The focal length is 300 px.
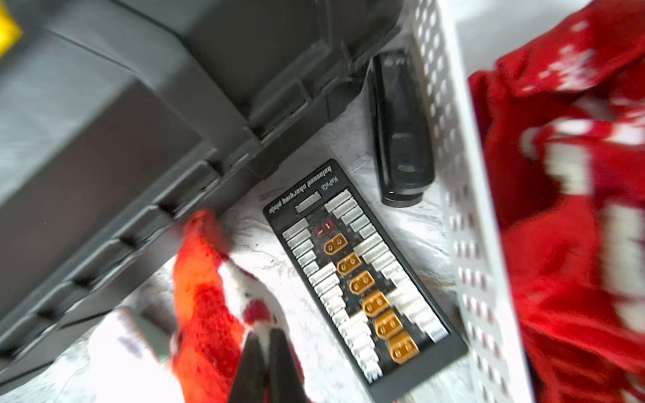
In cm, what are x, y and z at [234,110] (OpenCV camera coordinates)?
(-3.8, -3.6, 12.0)

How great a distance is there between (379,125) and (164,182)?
147 millimetres

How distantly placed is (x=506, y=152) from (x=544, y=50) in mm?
49

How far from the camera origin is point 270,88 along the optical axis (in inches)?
5.40

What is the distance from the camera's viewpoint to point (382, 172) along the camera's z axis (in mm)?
226

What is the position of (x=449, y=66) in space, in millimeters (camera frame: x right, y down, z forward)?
(64, -67, 166)

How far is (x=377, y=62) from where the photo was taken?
221 millimetres

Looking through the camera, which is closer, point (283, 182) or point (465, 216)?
point (465, 216)

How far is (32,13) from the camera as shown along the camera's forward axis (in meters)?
0.075

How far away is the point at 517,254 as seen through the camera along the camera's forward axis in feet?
0.495

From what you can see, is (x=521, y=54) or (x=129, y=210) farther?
(x=521, y=54)

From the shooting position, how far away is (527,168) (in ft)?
0.580

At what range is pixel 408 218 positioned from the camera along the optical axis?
0.235m

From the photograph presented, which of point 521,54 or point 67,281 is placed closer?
point 67,281

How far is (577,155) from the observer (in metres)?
0.149

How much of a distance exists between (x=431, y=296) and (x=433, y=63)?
0.136m

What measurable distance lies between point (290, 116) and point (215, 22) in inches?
2.45

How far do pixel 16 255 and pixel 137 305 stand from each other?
15.6 cm

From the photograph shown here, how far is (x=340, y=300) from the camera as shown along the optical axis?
215mm

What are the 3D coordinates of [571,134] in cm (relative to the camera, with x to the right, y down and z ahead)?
(10.8, -2.9, 15.3)

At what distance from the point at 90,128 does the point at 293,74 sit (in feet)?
0.291

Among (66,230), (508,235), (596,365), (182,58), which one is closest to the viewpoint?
(182,58)

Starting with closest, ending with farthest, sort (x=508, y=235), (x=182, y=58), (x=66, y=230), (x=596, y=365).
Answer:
(x=182, y=58) < (x=66, y=230) < (x=508, y=235) < (x=596, y=365)
